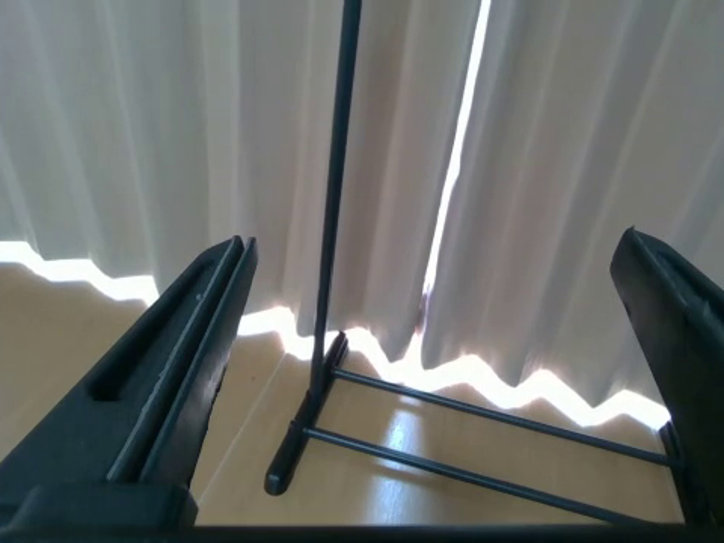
point (563,421) distance to camera	104.3 cm
distance camera to point (472,127)	82.5 cm
distance from camera to point (619,162)	82.2 cm
range to point (320,471)	90.8 cm
range to point (97,58)	97.9 cm
measured depth of point (195,175)	108.4 cm
range to point (417,258)	98.8 cm
